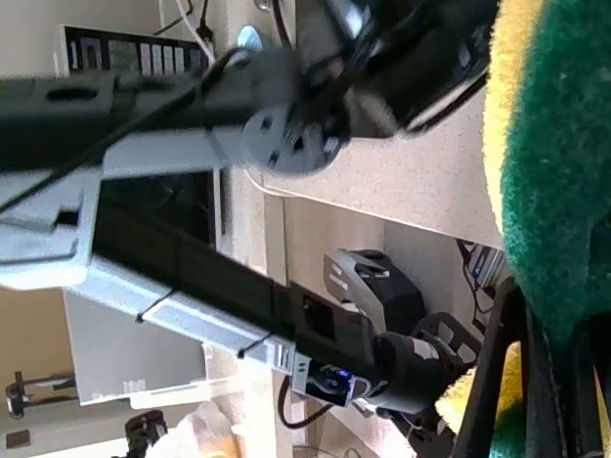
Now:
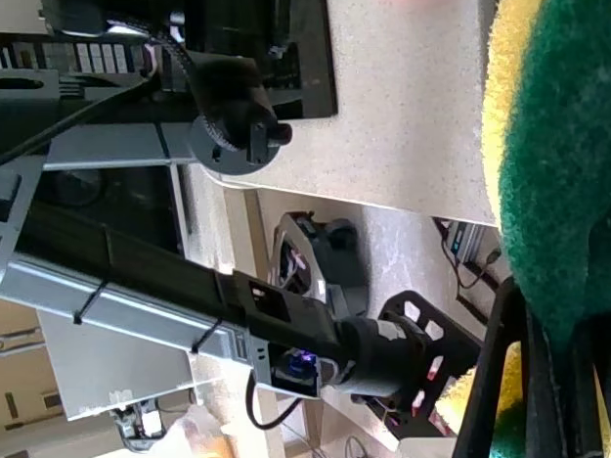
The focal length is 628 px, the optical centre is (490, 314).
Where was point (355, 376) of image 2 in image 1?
[387, 392]
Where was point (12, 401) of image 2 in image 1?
[20, 380]
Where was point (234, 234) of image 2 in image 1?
[268, 238]
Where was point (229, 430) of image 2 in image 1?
[239, 430]
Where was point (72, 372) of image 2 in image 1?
[91, 358]
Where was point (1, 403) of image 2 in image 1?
[9, 381]
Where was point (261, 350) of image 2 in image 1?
[302, 365]
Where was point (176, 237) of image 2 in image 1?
[210, 237]
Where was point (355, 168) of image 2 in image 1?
[404, 190]
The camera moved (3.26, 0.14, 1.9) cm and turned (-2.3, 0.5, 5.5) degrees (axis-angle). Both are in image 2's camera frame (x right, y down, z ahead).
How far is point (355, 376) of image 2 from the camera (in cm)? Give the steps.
Match in image 1: (387, 392)
Lens distortion: small
Without the rotation = (387, 392) rotated by (2.3, -0.5, -5.5) degrees = (389, 376)
Parallax in x = 389 - 355 = 34 px
Pixels from centre = 389 - 490 = -101 px
Depth = (focal length * move right - pixels from centre * move ahead) / parallax = (628 * 3.26 - (-101) * 1.9) / 34 = (2047.28 - (-191.9)) / 34 = 2239.18 / 34 = 65.9 cm
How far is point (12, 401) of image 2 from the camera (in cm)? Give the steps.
Match in image 1: (20, 380)
Lens distortion: too large to triangulate
Depth by eye ≈ 285.7 cm
